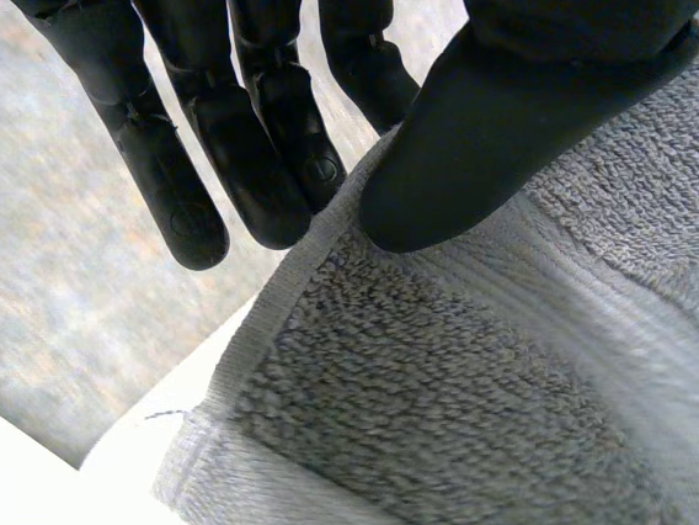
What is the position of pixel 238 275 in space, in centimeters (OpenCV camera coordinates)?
(-15.0, 1.7, 64.7)

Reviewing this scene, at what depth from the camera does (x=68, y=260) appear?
22.13 inches

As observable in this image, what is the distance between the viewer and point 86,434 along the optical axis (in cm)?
61.0

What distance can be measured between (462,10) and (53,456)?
81.3 centimetres

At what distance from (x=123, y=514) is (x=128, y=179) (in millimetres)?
363

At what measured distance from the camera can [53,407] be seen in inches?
23.17

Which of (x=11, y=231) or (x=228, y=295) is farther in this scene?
(x=228, y=295)

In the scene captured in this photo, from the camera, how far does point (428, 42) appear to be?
688 millimetres

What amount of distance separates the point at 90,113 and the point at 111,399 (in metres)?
0.356

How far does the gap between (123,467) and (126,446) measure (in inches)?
1.43

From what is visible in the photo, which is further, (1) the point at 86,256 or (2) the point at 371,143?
(2) the point at 371,143

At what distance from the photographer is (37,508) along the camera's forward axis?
493mm

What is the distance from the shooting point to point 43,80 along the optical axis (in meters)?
0.516

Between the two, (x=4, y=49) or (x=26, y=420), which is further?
(x=26, y=420)

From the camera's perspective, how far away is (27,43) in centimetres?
50.4

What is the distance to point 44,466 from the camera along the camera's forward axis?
21.83 inches

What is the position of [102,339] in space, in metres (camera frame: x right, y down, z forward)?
(-0.310, 0.097, 0.596)

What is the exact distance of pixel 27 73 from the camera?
0.509 meters

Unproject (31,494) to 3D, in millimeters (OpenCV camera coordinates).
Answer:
(-338, 246, 502)

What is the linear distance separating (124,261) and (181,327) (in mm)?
112

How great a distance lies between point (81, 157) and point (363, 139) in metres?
0.360
